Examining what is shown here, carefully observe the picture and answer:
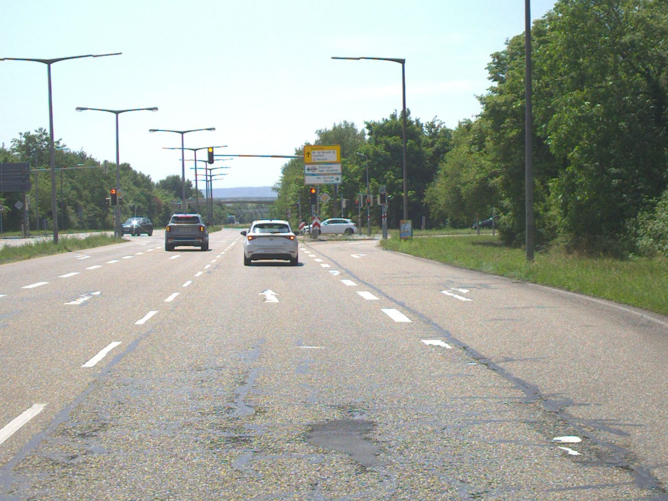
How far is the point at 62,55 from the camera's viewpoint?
68655mm

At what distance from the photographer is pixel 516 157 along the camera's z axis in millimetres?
61849

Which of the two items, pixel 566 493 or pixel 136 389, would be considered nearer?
pixel 566 493

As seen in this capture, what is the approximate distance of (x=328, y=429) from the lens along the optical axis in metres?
10.4

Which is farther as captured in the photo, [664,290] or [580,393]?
[664,290]

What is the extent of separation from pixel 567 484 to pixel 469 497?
642 millimetres

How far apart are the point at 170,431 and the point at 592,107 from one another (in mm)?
38459

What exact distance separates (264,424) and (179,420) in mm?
664

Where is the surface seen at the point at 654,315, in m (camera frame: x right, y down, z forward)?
(4.60, 0.94, 21.27)

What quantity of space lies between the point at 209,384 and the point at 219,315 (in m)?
8.98

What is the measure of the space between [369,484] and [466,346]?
8387mm

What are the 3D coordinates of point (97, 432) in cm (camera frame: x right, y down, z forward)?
(-165, 126, 1028)

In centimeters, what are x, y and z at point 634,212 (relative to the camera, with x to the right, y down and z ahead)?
(1016, -127, 4992)

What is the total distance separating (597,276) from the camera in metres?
28.6

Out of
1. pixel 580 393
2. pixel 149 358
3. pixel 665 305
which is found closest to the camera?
pixel 580 393

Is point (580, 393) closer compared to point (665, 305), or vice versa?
point (580, 393)

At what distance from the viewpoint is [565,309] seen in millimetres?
22848

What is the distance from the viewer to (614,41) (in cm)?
5231

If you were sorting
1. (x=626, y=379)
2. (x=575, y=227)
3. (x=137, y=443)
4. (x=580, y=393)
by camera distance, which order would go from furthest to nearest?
(x=575, y=227)
(x=626, y=379)
(x=580, y=393)
(x=137, y=443)

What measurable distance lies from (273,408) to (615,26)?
4154 centimetres

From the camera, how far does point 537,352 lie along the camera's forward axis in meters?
16.0

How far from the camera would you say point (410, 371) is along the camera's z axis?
14051 mm

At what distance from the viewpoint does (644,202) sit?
4685 centimetres
